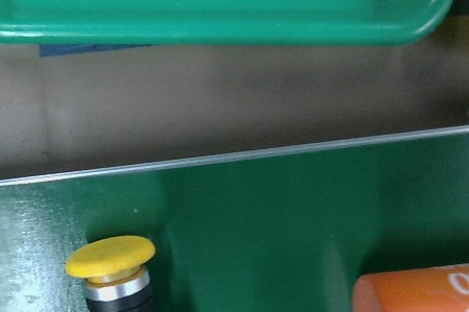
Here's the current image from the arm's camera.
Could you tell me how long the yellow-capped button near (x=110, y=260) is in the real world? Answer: approximately 4 centimetres
